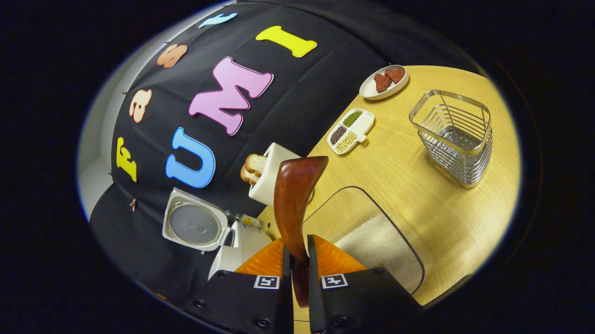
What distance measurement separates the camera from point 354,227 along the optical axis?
23.8 cm

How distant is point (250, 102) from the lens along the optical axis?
55.6 centimetres

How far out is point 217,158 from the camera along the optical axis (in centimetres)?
64.9

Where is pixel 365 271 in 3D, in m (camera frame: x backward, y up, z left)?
(-0.062, -0.069, -0.040)

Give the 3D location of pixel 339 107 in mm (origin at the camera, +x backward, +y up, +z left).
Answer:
(-606, 322, -182)

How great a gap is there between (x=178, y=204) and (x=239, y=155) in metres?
0.384

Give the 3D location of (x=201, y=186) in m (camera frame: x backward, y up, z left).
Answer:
(-0.673, -0.101, 0.521)

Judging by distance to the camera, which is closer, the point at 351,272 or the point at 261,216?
the point at 351,272

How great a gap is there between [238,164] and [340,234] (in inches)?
23.25

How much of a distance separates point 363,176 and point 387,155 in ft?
0.243

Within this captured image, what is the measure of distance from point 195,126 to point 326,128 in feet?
2.070

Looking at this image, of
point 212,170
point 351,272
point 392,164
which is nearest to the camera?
point 351,272

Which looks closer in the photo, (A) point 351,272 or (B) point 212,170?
(A) point 351,272

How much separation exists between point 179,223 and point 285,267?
1.738 feet

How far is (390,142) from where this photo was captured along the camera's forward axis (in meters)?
0.271

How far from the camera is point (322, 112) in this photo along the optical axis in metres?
0.612

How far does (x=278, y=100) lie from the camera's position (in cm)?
56.8

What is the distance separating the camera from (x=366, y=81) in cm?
41.6

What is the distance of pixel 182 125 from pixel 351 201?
31.64 inches

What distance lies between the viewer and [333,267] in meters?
0.077

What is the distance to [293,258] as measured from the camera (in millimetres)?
98

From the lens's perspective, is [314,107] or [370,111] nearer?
[370,111]

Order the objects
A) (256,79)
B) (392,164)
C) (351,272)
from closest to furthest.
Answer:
1. (351,272)
2. (392,164)
3. (256,79)
